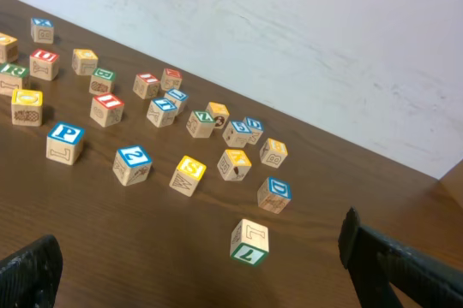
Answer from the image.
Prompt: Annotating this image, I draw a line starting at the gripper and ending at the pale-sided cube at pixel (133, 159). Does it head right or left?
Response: left

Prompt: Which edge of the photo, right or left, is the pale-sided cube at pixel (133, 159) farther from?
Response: right

